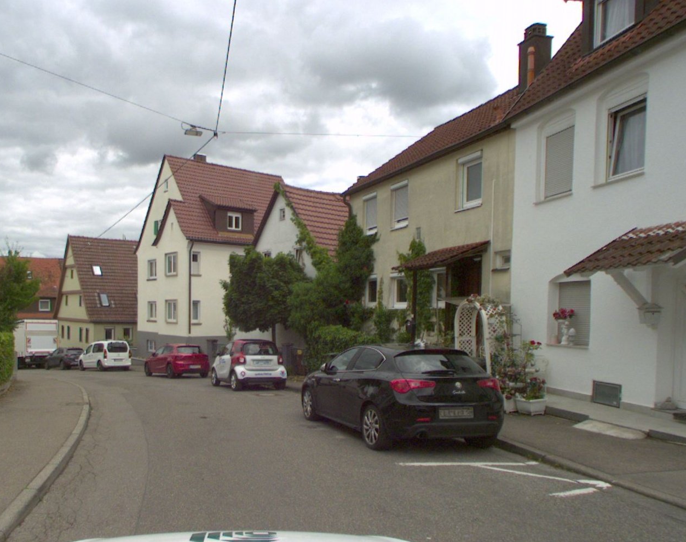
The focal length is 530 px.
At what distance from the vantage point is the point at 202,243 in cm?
3066

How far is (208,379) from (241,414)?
10439mm

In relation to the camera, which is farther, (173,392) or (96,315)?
(96,315)

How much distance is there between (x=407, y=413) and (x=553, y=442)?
2.06 metres

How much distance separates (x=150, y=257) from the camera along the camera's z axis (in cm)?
3516

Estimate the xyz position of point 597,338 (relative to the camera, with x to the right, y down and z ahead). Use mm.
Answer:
(4369, 1253, 10675)

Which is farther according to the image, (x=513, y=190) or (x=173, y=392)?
(x=173, y=392)

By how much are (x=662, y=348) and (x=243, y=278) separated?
14.6m

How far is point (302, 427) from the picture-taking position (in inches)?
345

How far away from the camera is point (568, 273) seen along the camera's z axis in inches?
379

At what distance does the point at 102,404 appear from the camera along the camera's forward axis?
11688mm

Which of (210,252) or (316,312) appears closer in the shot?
(316,312)

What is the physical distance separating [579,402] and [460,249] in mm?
4072

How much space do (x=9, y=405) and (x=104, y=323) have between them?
30.1 metres

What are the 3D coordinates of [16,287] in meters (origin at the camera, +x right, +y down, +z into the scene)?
(-11.21, 0.43, 16.39)

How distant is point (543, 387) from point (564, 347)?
3.23 feet

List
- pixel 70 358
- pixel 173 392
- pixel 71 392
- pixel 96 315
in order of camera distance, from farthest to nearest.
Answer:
pixel 96 315 > pixel 70 358 > pixel 173 392 > pixel 71 392

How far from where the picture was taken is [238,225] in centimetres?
3656

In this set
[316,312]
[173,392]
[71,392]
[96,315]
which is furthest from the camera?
[96,315]

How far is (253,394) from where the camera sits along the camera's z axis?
13854mm

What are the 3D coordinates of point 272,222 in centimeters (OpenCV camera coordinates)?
(-353, -228, 2534)

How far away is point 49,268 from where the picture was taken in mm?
57100

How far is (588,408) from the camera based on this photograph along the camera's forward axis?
984 centimetres
